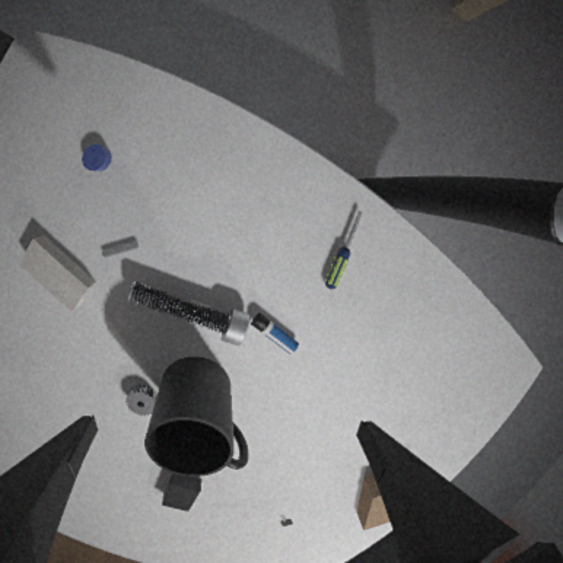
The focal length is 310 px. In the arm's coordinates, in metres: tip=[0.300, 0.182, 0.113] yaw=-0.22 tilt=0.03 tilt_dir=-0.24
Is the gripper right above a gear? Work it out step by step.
Gear: at (140, 400)
Going straight down, the gripper lands at: (223, 278)
Offset right in the image ≈ -0.086 m
Offset up in the image ≈ -0.128 m
Image right, in the arm's axes = (cos(yaw), sin(yaw)) = (cos(-0.22), sin(-0.22)) = (0.976, -0.218)
Image up, in the arm's axes = (-sin(yaw), cos(yaw)) = (0.218, 0.976)
Move = offset right · image right + offset up · image up = -0.086 · (0.976, -0.218) + (-0.128) · (0.218, 0.976) = (-0.112, -0.106) m
New position = tip + move = (0.300, 0.182) + (-0.112, -0.106) = (0.188, 0.076) m
Distance to move = √((-0.112)² + (-0.106)²) = 0.154 m
Lined up (within 0.02 m)? 0.154 ≥ 0.02, so no
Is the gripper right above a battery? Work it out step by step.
Battery: at (274, 333)
Going straight down, the gripper lands at: (223, 278)
Offset right in the image ≈ 0.047 m
Offset up in the image ≈ -0.048 m
Image right, in the arm's axes = (cos(yaw), sin(yaw)) = (cos(-0.22), sin(-0.22)) = (0.976, -0.218)
Image up, in the arm's axes = (-sin(yaw), cos(yaw)) = (0.218, 0.976)
Move = offset right · image right + offset up · image up = 0.047 · (0.976, -0.218) + (-0.048) · (0.218, 0.976) = (0.035, -0.057) m
New position = tip + move = (0.300, 0.182) + (0.035, -0.057) = (0.335, 0.125) m
Distance to move = √(0.035² + (-0.057)²) = 0.067 m
Lined up (within 0.02 m)? 0.067 ≥ 0.02, so no
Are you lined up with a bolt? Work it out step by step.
Bolt: at (206, 317)
Going straight down, the gripper lands at: (223, 278)
Offset right in the image ≈ -0.015 m
Offset up in the image ≈ -0.030 m
Image right, in the arm's axes = (cos(yaw), sin(yaw)) = (cos(-0.22), sin(-0.22)) = (0.976, -0.218)
Image up, in the arm's axes = (-sin(yaw), cos(yaw)) = (0.218, 0.976)
Move = offset right · image right + offset up · image up = -0.015 · (0.976, -0.218) + (-0.030) · (0.218, 0.976) = (-0.021, -0.026) m
New position = tip + move = (0.300, 0.182) + (-0.021, -0.026) = (0.279, 0.156) m
Distance to move = √((-0.021)² + (-0.026)²) = 0.033 m
Lined up (within 0.02 m)? 0.033 ≥ 0.02, so no
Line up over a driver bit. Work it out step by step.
Driver bit: at (120, 248)
Going straight down, the gripper lands at: (223, 278)
Offset right in the image ≈ -0.092 m
Offset up in the image ≈ 0.028 m
Image right, in the arm's axes = (cos(yaw), sin(yaw)) = (cos(-0.22), sin(-0.22)) = (0.976, -0.218)
Image up, in the arm's axes = (-sin(yaw), cos(yaw)) = (0.218, 0.976)
Move = offset right · image right + offset up · image up = -0.092 · (0.976, -0.218) + 0.028 · (0.218, 0.976) = (-0.084, 0.047) m
New position = tip + move = (0.300, 0.182) + (-0.084, 0.047) = (0.216, 0.229) m
Distance to move = √((-0.084)² + 0.047²) = 0.096 m
Lined up before moving (within 0.02 m)? 0.096 ≥ 0.02, so no
